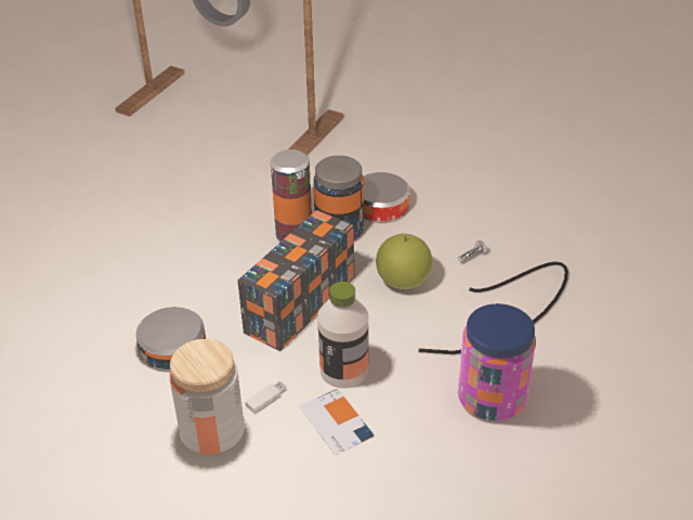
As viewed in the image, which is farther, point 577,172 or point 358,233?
point 577,172

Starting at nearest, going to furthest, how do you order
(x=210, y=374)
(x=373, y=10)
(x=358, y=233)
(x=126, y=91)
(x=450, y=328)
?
1. (x=210, y=374)
2. (x=450, y=328)
3. (x=358, y=233)
4. (x=126, y=91)
5. (x=373, y=10)

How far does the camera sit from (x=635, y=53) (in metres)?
1.81

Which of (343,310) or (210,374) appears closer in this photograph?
(210,374)

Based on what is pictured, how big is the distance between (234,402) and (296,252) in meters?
0.24

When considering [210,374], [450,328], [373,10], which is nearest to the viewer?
[210,374]

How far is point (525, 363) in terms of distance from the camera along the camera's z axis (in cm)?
110.1

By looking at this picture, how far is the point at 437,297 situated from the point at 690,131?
590mm

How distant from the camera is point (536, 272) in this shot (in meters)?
1.36

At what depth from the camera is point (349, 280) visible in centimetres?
133.9

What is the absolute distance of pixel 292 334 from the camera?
1257mm

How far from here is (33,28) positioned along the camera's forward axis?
191.4 cm

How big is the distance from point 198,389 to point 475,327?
313 mm

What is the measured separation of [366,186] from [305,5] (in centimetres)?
28.0

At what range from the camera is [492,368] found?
1.10 metres

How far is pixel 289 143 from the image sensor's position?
160.3 centimetres

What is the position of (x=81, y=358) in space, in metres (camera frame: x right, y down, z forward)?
(-0.333, 0.123, 1.243)

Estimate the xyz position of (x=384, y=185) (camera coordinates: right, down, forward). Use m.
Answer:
(0.057, -0.109, 1.453)

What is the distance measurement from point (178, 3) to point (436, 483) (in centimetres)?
125.7

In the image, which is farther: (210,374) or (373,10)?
(373,10)

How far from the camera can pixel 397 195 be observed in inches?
56.47

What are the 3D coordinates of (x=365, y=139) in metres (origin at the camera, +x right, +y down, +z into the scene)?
(0.031, -0.197, 1.610)

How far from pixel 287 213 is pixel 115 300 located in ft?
0.85
